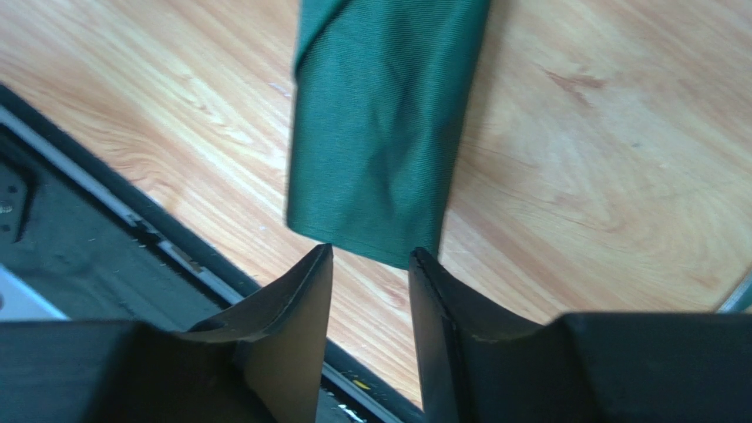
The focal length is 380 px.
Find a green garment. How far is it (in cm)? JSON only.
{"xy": [388, 54], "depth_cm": 17.3}
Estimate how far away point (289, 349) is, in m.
0.077
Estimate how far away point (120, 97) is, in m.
0.235
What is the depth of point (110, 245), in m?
0.279
